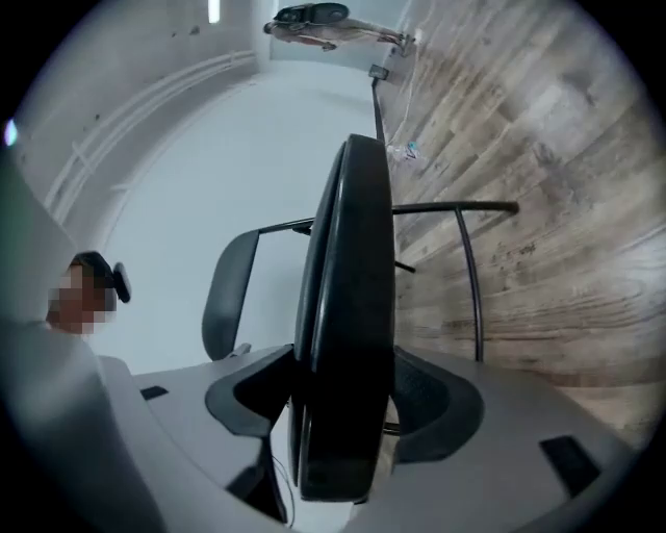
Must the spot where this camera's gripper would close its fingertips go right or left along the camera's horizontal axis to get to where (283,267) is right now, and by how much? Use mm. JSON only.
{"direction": "left", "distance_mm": 237}

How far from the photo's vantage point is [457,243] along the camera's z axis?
0.437 metres

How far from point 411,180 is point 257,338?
112.1 centimetres

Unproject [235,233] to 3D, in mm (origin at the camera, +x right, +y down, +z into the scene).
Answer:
(-508, -174, 723)

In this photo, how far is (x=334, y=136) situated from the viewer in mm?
1071

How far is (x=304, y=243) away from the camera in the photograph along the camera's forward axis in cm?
78.4

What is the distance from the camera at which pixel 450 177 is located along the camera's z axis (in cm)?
47.1

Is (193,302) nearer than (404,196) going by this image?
Yes

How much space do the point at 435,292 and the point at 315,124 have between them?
5.177 feet

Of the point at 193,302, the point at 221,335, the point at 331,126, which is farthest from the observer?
the point at 331,126

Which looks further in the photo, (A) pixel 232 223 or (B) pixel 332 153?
(B) pixel 332 153

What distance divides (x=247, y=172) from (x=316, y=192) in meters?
0.488

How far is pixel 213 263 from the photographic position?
0.662 m

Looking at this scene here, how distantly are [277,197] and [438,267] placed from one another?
86.9 centimetres

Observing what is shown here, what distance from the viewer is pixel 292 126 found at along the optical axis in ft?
3.471

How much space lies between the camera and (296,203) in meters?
0.832

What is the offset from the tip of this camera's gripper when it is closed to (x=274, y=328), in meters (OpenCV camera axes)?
(-0.264, 0.222, 0.550)

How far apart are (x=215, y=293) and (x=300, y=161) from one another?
94.2 centimetres

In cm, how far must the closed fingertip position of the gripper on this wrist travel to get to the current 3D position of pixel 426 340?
57.7

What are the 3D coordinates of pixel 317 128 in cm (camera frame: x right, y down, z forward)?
(-14.1, -119.0, 108.2)

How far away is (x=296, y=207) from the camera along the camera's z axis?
0.825 m

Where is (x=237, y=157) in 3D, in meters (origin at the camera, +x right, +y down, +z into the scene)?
(-0.683, -0.778, 0.874)

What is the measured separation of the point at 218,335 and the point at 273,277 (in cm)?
35.9

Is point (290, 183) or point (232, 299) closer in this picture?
point (232, 299)

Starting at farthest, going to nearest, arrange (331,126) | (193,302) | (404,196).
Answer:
(331,126) → (404,196) → (193,302)

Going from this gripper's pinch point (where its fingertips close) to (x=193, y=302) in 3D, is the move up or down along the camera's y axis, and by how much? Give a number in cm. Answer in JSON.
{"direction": "down", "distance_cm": 11.5}

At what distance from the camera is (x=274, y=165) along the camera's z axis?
890 mm
